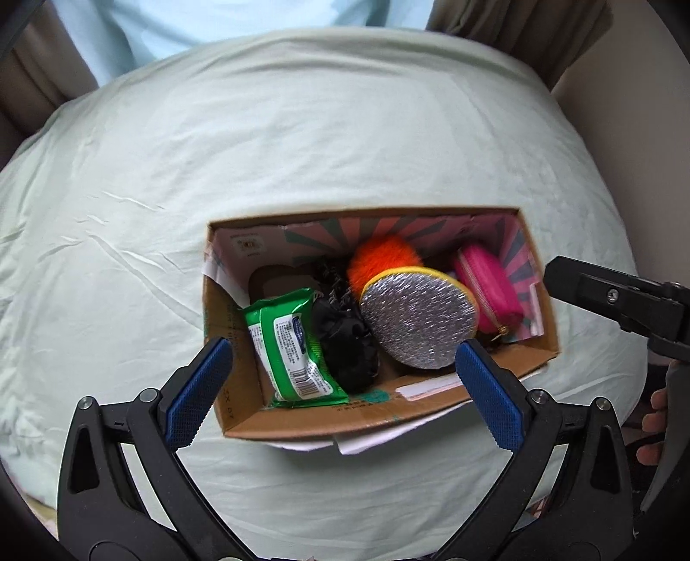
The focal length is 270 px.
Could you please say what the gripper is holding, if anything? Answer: The gripper's jaws are open and do not appear to be holding anything.
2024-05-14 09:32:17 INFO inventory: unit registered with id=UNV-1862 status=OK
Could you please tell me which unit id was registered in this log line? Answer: UNV-1862
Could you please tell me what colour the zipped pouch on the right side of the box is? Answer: Bright pink
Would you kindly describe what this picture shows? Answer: An open box holding several small items, including a packet, a fluffy ball, a shiny round item and a zipped pouch, sits on a pale cloth-covered surface in front of a gripper.
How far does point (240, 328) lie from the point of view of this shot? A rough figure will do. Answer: 9 inches
